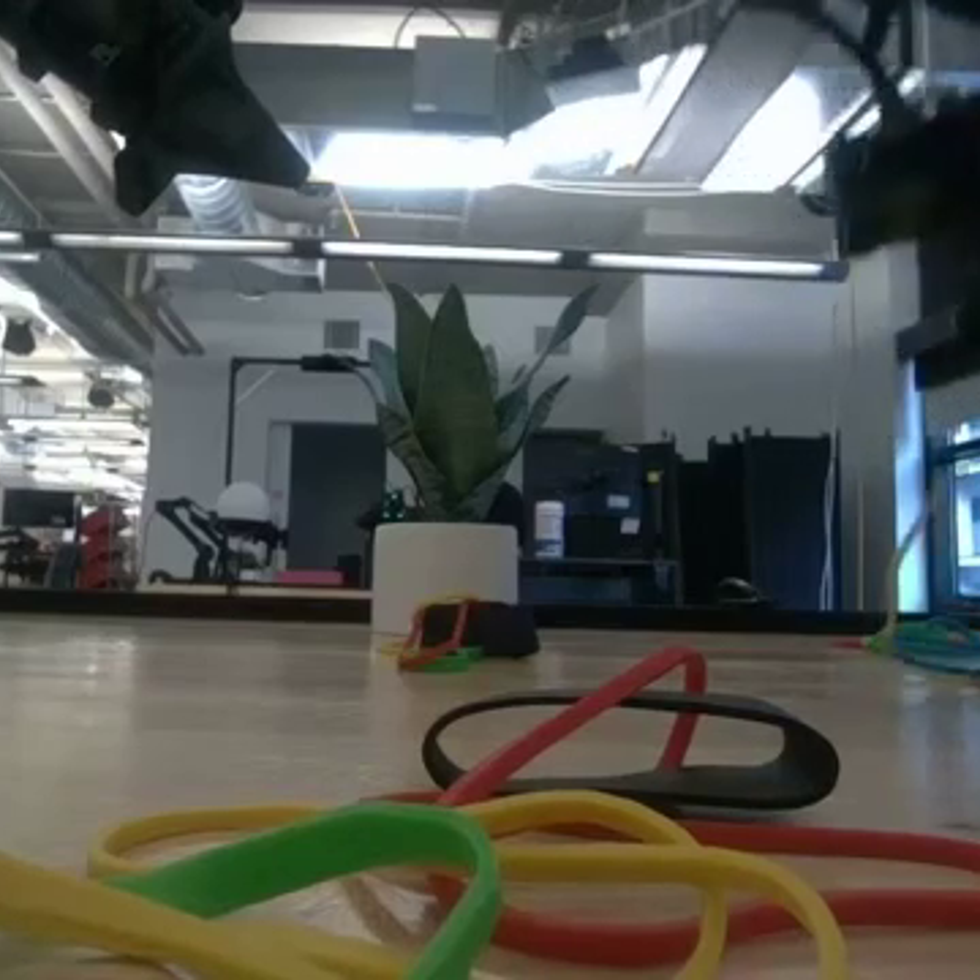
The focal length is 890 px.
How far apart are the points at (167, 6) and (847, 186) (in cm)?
29.0
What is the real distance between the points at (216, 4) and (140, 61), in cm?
8.4
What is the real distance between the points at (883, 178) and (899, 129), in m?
0.021
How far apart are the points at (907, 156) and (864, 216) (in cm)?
2.9
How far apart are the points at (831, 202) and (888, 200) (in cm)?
2.0
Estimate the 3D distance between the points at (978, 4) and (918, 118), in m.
0.052
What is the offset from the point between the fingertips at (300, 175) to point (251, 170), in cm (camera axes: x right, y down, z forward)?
-2.4, -0.1, -0.5
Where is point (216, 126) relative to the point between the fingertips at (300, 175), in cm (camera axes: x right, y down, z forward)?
-3.7, -1.4, -2.7
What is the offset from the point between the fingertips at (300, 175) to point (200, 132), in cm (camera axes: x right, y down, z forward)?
-4.4, -1.1, -2.8
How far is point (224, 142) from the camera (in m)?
0.423
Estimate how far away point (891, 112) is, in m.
0.311
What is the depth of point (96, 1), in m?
0.405
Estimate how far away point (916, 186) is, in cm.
32.5
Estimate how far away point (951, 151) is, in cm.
31.7
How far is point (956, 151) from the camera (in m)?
0.316
